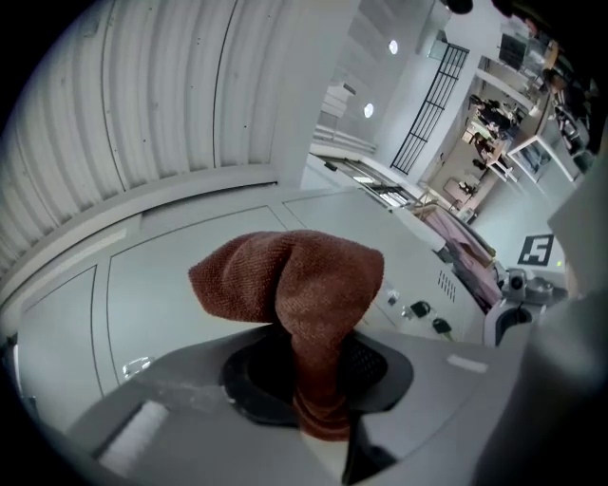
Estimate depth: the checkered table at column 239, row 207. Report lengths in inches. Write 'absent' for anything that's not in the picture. absent
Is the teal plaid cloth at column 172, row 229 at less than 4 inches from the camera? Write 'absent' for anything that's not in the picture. absent
